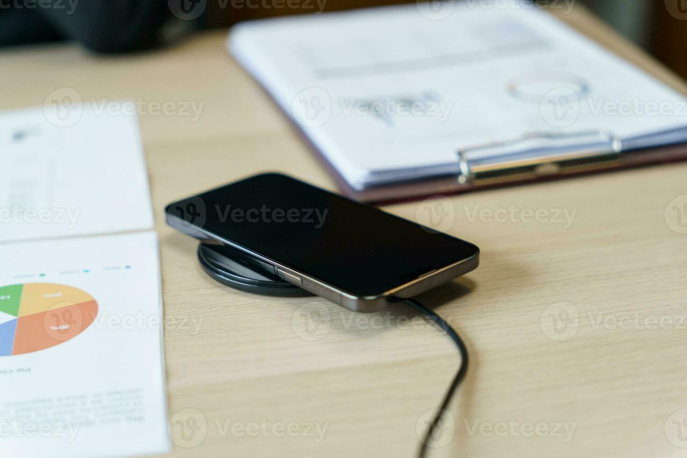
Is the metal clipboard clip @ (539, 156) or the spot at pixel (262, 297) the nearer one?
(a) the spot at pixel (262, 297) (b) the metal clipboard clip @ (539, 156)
a
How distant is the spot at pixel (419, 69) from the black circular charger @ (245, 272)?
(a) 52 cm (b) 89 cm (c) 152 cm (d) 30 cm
d
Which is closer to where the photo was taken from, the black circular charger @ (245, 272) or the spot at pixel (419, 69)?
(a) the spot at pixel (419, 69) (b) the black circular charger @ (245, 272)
b
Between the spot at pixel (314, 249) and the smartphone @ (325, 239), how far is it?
1 cm
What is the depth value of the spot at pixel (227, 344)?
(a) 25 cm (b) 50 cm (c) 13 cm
b
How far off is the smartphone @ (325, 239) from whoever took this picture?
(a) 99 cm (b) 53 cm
b
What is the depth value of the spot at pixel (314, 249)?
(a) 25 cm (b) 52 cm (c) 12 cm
b
